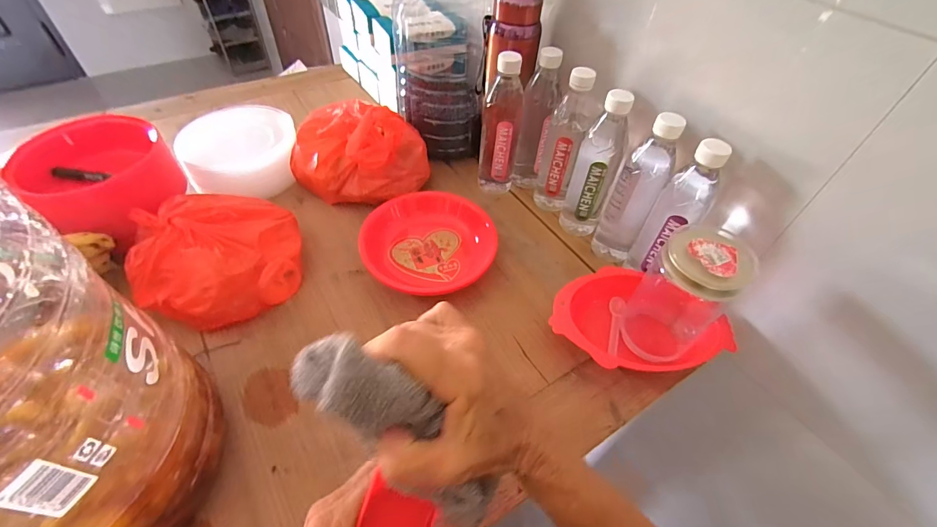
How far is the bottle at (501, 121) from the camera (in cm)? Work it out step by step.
Edge pixels: (508, 50), (495, 192)
Real size ≈ 22.3 cm
Apparent size = √((508 − 495)² + (192 − 50)²) = 143 px
Focal length ≈ 410 px
Distance = focal length × real size / apparent size = 410 × 22.3 / 143 = 63.9 cm
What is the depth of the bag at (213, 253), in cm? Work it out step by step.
Edge pixels: (124, 265), (302, 265)
Real size ≈ 23.7 cm
Apparent size = 302 − 124 = 178 px
Distance = focal length × real size / apparent size = 410 × 23.7 / 178 = 54.6 cm
